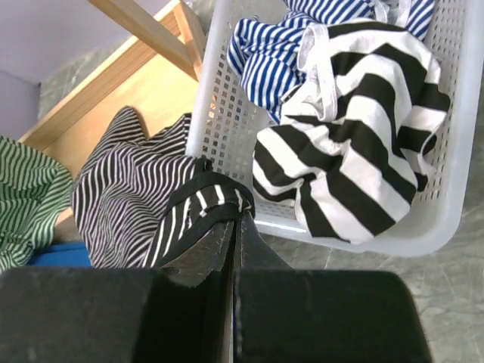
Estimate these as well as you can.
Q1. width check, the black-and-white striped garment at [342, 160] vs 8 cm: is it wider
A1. yes

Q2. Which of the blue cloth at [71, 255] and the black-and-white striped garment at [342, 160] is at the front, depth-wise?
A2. the black-and-white striped garment

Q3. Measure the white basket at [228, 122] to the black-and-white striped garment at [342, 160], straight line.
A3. about 17.8 cm

